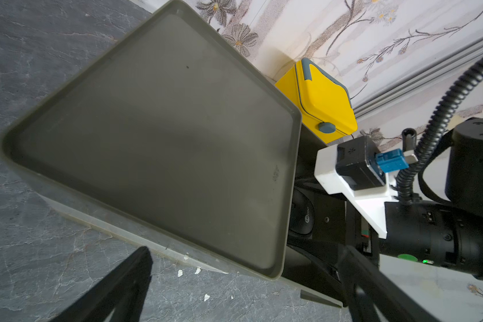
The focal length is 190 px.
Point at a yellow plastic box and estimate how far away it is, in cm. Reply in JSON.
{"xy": [312, 89], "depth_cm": 46.5}
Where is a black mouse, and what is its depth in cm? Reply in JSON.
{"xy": [301, 219], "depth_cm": 25.5}
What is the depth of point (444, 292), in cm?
56.4
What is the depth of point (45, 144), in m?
0.11
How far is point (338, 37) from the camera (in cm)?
58.7
